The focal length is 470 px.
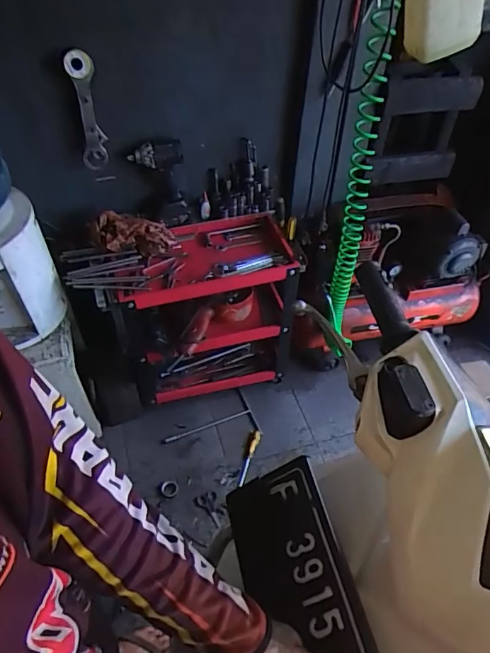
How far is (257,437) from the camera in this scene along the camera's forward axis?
1.505m

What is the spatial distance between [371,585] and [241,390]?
113.7cm

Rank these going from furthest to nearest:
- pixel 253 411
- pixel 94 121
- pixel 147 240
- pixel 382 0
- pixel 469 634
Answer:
1. pixel 253 411
2. pixel 147 240
3. pixel 94 121
4. pixel 382 0
5. pixel 469 634

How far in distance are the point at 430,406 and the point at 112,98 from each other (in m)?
1.140

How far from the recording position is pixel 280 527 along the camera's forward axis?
1.917 feet

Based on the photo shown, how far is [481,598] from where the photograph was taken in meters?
0.383

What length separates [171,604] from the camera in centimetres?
42.2

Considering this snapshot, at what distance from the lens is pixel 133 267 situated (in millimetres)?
1249

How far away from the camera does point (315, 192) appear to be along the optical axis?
5.208 feet

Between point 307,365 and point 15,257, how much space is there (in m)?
1.005

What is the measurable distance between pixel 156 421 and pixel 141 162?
0.811 m

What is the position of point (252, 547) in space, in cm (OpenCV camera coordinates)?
(1.0, 28.3, 60.4)

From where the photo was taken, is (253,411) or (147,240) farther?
(253,411)

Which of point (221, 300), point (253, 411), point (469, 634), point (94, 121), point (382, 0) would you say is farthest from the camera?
point (253, 411)

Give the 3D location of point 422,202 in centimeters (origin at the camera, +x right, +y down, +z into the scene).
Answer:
(57.2, -40.1, 151.8)

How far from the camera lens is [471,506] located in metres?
0.406

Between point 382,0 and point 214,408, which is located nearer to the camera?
point 382,0

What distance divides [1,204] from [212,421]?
0.893 m

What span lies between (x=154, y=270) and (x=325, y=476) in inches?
31.87

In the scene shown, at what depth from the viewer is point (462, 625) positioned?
1.310ft

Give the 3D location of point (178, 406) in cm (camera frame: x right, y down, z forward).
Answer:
(-22.6, 27.4, 160.3)

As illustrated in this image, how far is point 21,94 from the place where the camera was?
1.094m
